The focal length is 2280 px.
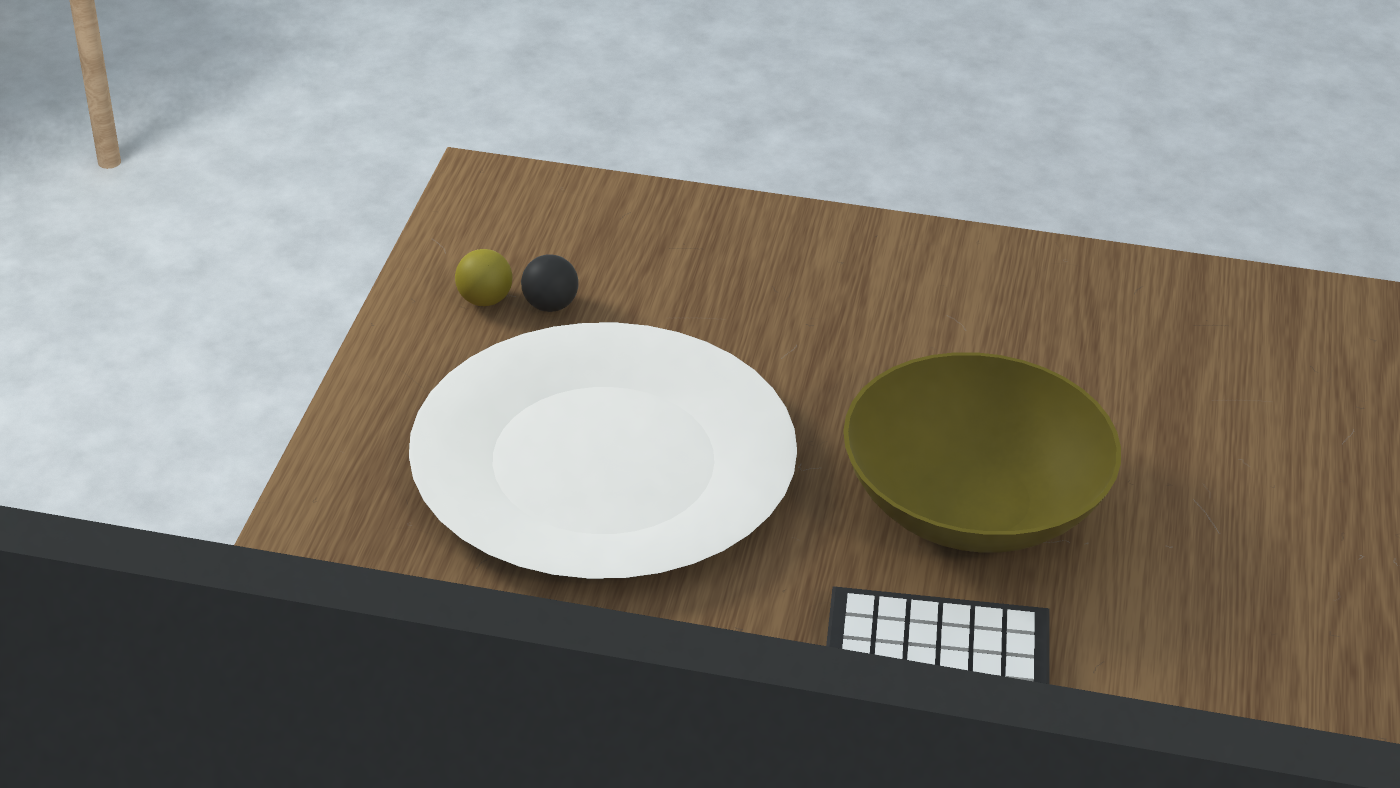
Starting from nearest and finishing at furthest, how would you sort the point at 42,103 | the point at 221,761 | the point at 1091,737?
1. the point at 1091,737
2. the point at 221,761
3. the point at 42,103

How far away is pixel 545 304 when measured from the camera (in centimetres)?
156.6

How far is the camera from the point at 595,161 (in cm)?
284.4

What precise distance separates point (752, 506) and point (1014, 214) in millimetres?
1436

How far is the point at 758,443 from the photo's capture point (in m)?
1.466

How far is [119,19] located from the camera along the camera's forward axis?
10.090 ft

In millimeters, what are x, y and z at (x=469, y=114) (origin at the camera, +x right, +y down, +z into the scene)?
(-295, -358, 2919)

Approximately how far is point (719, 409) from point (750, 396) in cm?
2.2

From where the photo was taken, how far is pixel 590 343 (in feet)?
5.048

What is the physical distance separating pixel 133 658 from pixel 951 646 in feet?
2.156

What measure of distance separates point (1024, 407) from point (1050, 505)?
7.5 cm

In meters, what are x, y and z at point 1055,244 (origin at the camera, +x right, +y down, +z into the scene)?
(0.260, -0.109, 1.662)

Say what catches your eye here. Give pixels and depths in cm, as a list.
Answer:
- bowl (981, 450): 147.7 cm
- ball (549, 283): 155.9 cm

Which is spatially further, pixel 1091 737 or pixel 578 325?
pixel 578 325

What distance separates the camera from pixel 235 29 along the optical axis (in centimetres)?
306.3

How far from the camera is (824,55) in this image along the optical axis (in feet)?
10.006

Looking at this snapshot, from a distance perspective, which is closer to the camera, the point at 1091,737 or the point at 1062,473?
the point at 1091,737

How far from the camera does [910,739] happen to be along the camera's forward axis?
0.710 metres
